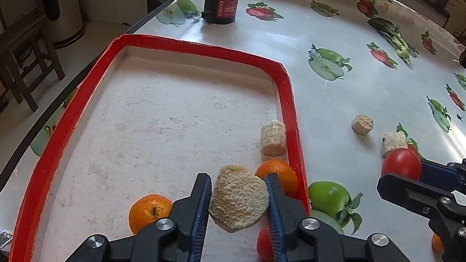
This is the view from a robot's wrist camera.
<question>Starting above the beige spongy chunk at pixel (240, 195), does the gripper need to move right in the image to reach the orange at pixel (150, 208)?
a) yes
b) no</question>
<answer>b</answer>
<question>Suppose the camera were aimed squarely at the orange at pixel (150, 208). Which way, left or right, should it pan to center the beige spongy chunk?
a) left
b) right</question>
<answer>b</answer>
